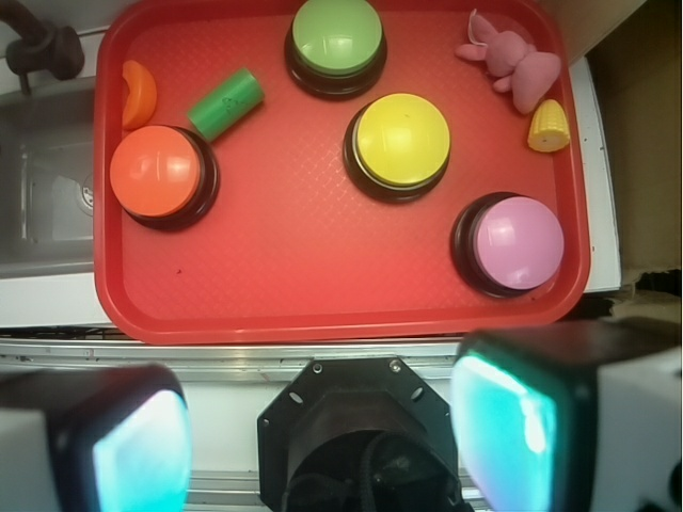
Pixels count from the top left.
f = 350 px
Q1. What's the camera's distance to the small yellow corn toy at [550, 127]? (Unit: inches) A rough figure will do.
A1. Its depth is about 11 inches.

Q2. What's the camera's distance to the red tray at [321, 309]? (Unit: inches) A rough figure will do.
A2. Its depth is about 12 inches.

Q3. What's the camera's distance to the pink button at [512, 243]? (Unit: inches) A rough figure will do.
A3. Its depth is about 11 inches.

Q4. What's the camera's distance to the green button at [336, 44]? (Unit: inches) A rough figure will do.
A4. Its depth is about 11 inches.

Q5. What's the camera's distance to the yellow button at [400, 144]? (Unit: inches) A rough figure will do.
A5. Its depth is about 11 inches.

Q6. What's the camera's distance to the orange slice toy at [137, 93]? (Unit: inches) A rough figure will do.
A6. Its depth is about 11 inches.

